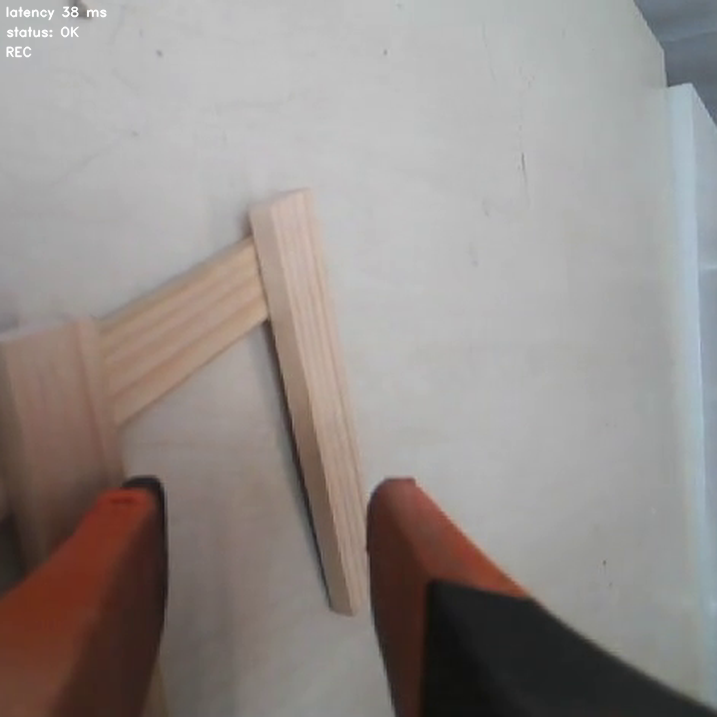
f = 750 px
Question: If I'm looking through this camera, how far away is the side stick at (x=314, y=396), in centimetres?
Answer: ~18.7cm

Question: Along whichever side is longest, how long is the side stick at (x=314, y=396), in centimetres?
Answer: ~10.8cm

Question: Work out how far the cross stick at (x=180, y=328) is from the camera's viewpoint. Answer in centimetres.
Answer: ~15.7cm

